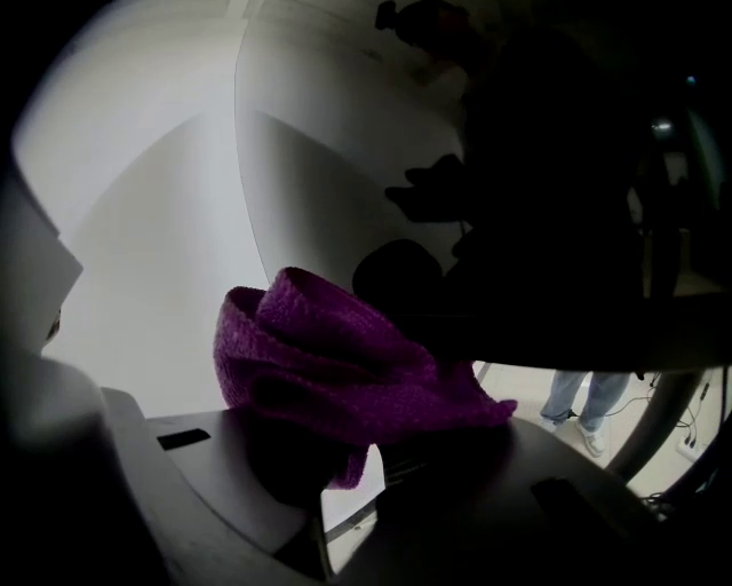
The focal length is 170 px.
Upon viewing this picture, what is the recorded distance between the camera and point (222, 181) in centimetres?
29.1

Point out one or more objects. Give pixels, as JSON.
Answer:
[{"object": "purple cloth", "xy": [332, 372]}, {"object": "dark screen", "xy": [549, 195]}]

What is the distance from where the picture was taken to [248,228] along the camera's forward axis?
0.334m

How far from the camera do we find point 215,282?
293 millimetres

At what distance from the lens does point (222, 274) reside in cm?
30.2

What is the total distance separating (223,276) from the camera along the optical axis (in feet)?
0.994

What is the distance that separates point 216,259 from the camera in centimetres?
29.4

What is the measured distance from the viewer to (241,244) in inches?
12.81

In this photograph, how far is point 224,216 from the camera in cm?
30.1
